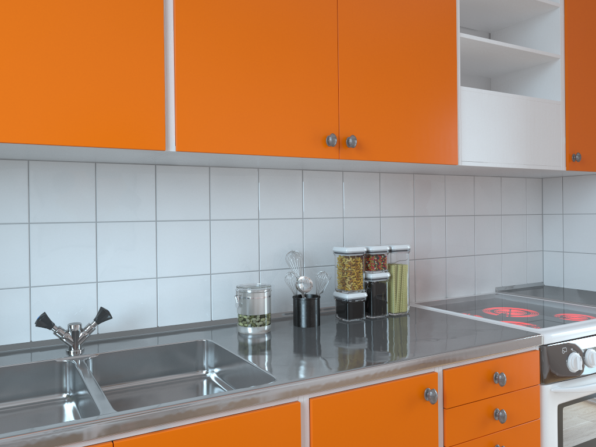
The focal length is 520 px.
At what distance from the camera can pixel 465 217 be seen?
238 cm

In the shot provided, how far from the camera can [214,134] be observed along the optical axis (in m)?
1.40

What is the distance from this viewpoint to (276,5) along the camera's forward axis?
1.50 meters

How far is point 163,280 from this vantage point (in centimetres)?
170

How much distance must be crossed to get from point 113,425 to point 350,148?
1036 mm

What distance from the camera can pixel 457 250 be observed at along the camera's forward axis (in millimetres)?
2353

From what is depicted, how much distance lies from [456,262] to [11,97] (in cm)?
189

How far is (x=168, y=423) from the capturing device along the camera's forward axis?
102cm

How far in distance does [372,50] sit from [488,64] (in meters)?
0.85

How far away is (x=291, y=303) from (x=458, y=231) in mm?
917

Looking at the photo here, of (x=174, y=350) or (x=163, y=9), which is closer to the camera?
(x=163, y=9)

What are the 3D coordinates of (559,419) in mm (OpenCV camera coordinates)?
(876, 639, 1634)

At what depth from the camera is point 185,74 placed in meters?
1.36

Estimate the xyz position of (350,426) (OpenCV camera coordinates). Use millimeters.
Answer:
(164, 502, 1239)

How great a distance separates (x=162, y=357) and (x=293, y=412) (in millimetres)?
524

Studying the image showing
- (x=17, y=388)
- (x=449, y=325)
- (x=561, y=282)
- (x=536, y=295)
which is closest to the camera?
(x=17, y=388)

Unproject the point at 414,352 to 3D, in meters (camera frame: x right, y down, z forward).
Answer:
(0.36, 0.37, 1.40)

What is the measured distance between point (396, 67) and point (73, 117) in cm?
103

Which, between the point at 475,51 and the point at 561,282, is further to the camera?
the point at 561,282

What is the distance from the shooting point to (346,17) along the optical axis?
1616mm

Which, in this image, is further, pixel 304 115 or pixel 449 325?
pixel 449 325

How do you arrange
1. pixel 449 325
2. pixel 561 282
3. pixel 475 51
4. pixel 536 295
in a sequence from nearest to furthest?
pixel 449 325, pixel 475 51, pixel 536 295, pixel 561 282

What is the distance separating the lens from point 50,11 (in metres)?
1.21
